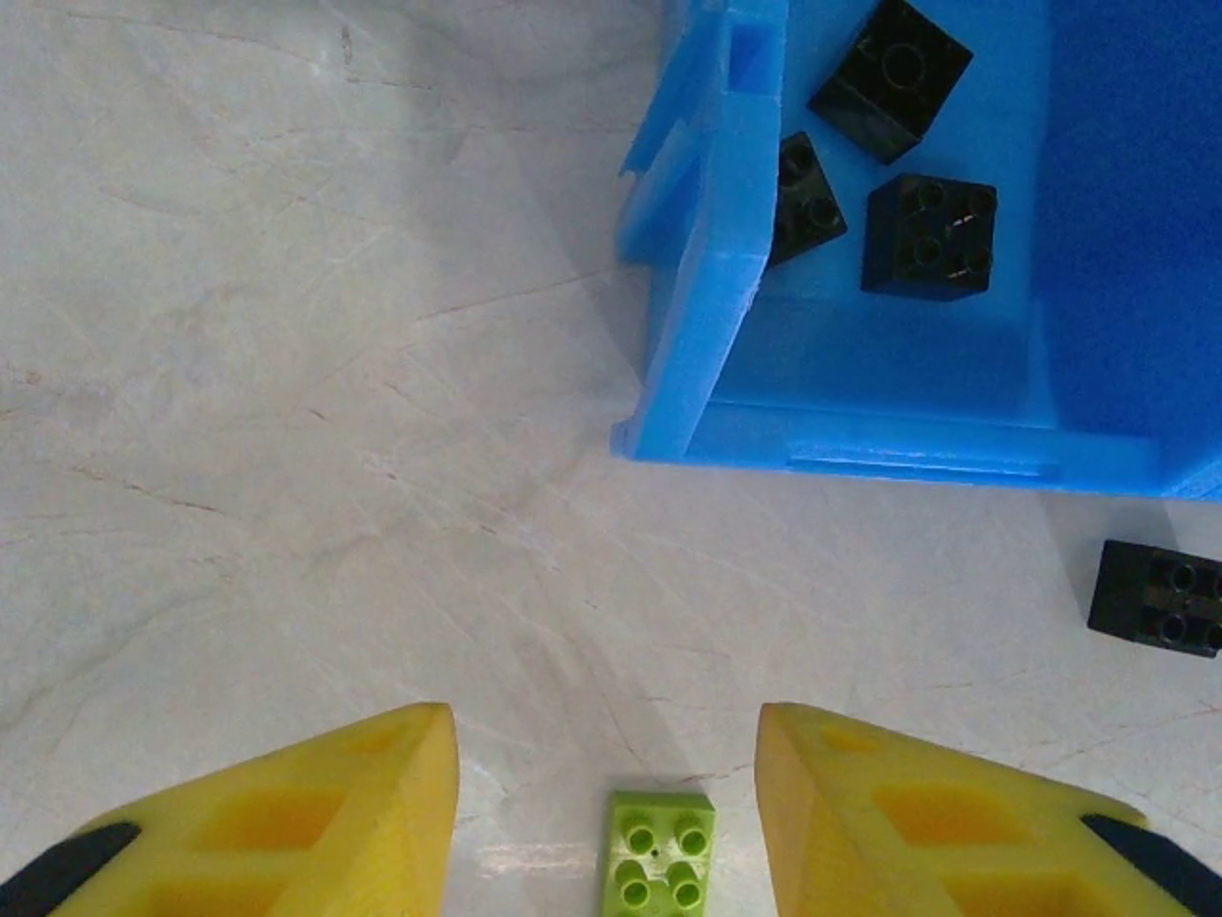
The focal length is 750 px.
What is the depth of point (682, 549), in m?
0.234
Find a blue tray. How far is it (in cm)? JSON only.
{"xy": [1072, 377], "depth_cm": 22.4}
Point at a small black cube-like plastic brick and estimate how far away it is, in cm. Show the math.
Pixel: (884, 94)
Edge pixels: (850, 50), (937, 112)
Size in the image = sqrt((937 - 850)^2 + (112 - 50)^2) = 107 px
Real size: about 3.1 cm
Distance from the camera = focal length * real size / size in the image = 750 * 3.1 / 107 = 21.7 cm
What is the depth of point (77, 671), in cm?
21.0
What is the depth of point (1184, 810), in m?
0.261
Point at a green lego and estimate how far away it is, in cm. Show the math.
Pixel: (659, 831)
Edge pixels: (604, 853), (711, 857)
Size in the image = sqrt((711 - 604)^2 + (857 - 853)^2) = 107 px
Real size: about 3.2 cm
Distance from the camera = focal length * real size / size in the image = 750 * 3.2 / 107 = 22.4 cm
